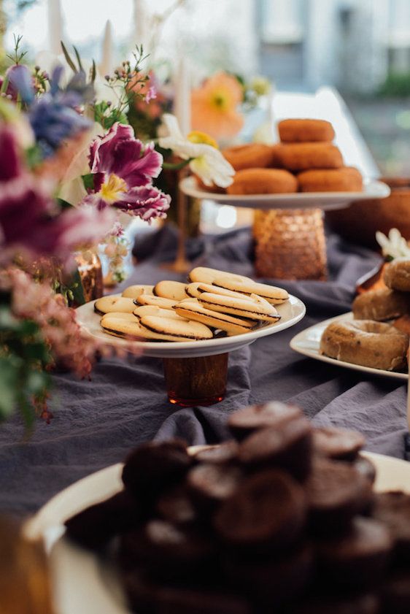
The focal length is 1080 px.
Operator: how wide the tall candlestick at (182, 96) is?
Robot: 2.2 cm
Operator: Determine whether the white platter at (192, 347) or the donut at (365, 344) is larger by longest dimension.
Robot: I'd go with the white platter.
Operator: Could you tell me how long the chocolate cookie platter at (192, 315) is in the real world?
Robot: It's 20.0 cm long.
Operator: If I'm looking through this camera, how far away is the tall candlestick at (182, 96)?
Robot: I'd estimate 160.2 cm.
